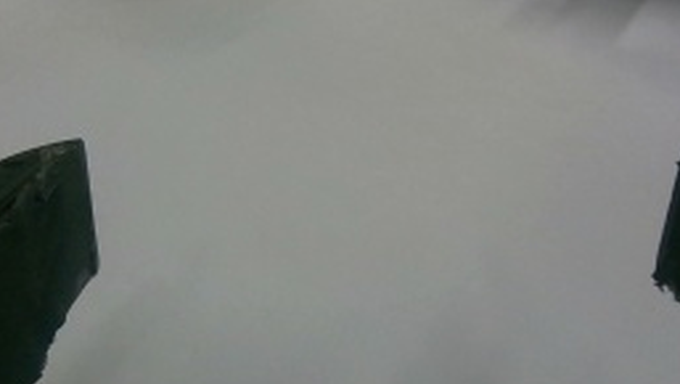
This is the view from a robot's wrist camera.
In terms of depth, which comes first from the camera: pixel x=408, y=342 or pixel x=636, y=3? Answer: pixel x=408, y=342
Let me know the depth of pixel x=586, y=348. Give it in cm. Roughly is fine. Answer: 19
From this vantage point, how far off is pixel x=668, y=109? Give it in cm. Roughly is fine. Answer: 28
